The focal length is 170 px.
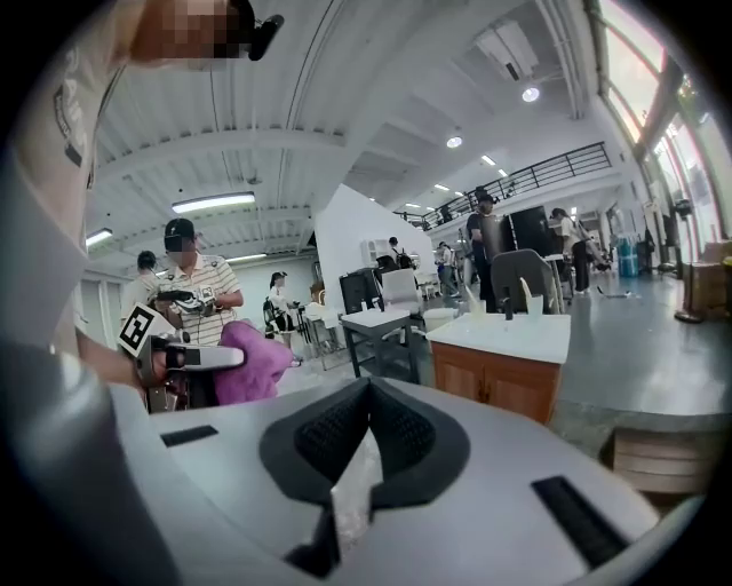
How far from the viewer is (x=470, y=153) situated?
474.8 centimetres

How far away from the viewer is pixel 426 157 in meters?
6.01

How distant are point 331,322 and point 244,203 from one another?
8.751 ft

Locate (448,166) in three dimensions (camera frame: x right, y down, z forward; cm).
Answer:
(292.8, -474.8, 554.6)

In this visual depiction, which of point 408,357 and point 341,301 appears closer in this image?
point 408,357

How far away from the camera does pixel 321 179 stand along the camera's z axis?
2.30 meters

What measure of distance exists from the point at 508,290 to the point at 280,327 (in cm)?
320.8

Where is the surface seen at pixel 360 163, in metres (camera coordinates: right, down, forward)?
(-0.493, -5.055, 6.020)

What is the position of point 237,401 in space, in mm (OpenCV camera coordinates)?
(-166, 137, 157)

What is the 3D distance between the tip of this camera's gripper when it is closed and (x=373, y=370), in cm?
188.1

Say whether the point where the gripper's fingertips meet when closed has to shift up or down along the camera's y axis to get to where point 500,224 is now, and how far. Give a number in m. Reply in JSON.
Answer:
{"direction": "up", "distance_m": 0.668}

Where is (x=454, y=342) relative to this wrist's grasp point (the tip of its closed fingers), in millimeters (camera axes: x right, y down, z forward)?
(359, 178, 583)

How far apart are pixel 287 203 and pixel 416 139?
211.39 inches

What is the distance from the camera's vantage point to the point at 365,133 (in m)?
1.43

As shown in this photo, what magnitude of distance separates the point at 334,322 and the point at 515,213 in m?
2.50

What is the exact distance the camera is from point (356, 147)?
5.327ft

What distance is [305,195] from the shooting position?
2.83 m

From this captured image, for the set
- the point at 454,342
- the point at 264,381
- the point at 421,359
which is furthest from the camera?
the point at 421,359

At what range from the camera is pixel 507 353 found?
1.599 ft

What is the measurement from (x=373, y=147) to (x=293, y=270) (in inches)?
204.38

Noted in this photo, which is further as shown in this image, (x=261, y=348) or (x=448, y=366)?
(x=448, y=366)

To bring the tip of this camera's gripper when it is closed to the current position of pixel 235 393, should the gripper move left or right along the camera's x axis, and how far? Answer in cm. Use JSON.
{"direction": "left", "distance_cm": 16.1}

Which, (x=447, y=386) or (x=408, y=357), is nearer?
(x=447, y=386)

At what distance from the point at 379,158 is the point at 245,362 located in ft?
25.70

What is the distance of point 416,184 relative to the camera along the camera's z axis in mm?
6940

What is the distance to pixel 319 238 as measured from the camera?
10.198ft

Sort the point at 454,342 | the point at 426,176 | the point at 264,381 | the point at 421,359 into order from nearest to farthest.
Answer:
the point at 264,381 → the point at 454,342 → the point at 421,359 → the point at 426,176
